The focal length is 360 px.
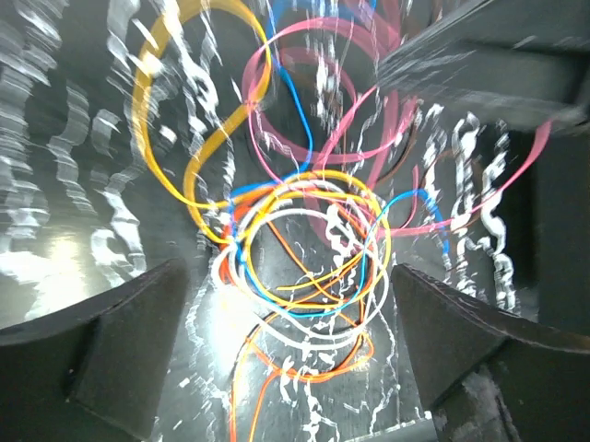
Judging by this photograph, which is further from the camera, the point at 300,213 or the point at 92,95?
the point at 300,213

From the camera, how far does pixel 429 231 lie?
0.324 m

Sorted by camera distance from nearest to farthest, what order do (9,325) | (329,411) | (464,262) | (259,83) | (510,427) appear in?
(510,427), (9,325), (259,83), (329,411), (464,262)

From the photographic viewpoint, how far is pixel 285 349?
27.9 cm

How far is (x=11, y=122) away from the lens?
8.46 inches

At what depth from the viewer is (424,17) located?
31.8 cm

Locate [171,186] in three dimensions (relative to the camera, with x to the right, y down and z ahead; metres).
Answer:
(-0.086, -0.026, 0.247)

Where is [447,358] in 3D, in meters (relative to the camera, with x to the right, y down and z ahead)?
(0.038, 0.034, 0.090)

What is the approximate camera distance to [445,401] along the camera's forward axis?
90 mm

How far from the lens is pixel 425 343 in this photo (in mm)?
104

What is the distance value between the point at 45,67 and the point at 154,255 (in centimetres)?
13.4

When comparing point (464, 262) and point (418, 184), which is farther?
point (464, 262)

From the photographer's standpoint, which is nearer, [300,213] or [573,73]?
[573,73]

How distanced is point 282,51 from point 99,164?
15.6 cm

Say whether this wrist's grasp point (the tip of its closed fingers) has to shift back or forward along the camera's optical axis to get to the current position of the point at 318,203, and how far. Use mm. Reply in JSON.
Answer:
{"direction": "forward", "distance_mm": 136}

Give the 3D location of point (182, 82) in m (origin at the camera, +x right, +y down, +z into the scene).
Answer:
(-0.079, -0.099, 0.249)

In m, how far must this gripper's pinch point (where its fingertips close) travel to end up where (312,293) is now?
0.141

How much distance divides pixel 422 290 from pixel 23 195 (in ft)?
0.771

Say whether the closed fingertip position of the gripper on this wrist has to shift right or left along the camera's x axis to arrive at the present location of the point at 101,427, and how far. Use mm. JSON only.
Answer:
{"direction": "left", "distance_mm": 44}

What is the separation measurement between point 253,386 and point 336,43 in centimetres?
27.7

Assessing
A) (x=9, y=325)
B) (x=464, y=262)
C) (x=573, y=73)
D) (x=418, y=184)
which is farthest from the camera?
(x=464, y=262)

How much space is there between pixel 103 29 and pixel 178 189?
113 millimetres

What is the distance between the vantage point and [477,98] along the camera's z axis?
5.29 inches

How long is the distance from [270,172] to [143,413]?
0.631ft

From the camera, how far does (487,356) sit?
0.237ft

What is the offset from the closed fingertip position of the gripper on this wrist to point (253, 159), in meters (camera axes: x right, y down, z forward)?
(-0.030, -0.067, 0.118)

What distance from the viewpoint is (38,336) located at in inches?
2.45
